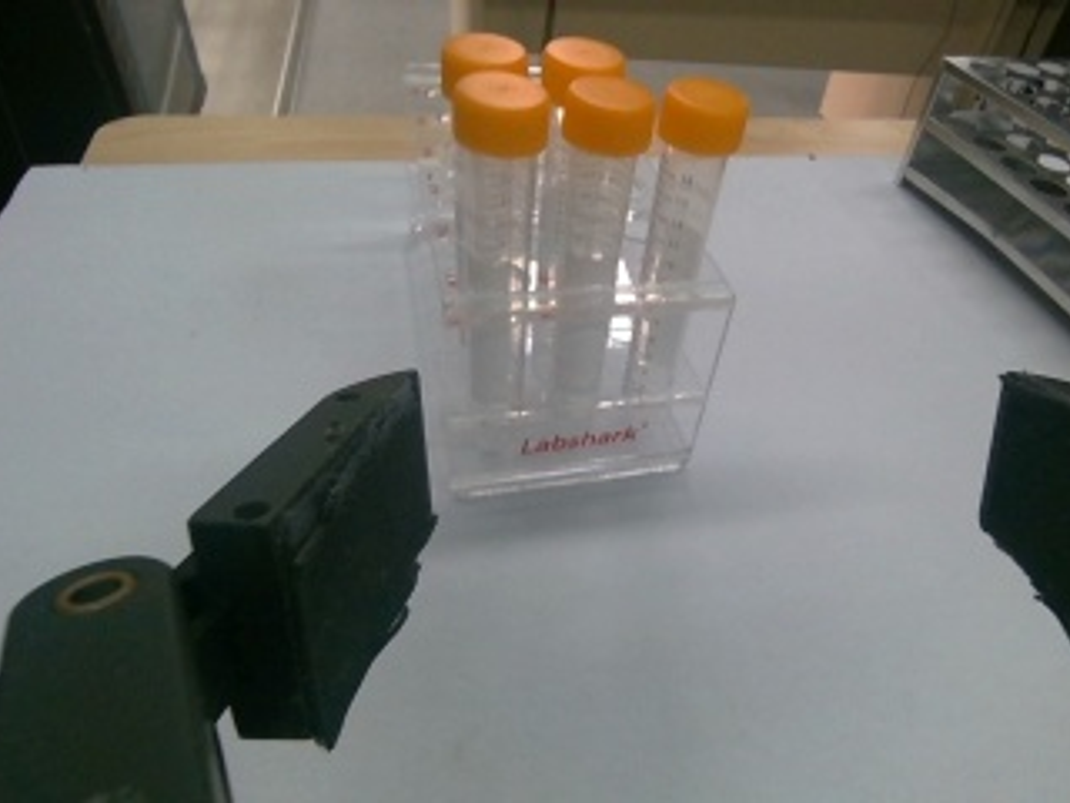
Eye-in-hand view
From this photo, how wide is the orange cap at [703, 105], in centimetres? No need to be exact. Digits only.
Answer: 2
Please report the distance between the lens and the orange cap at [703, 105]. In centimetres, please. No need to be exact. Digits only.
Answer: 17
